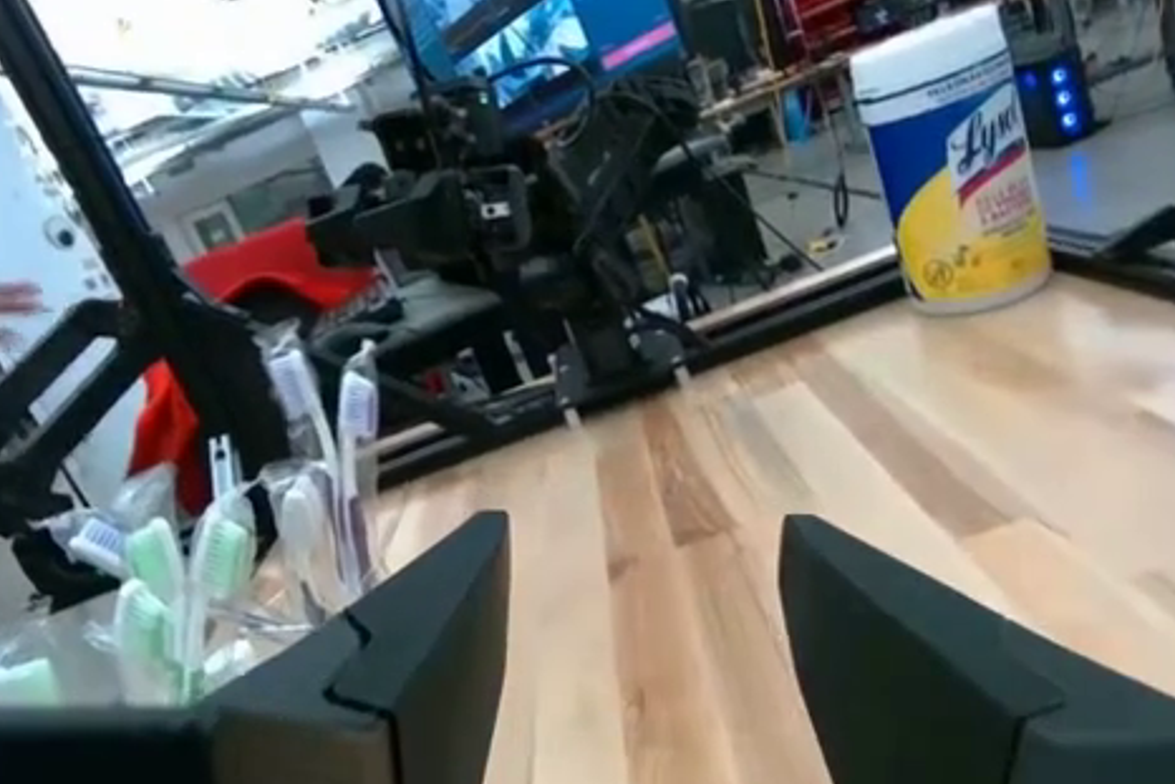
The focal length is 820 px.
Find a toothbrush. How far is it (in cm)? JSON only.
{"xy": [150, 545], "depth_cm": 30.0}
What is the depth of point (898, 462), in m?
0.48
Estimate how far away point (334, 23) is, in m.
5.13
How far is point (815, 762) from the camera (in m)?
0.31
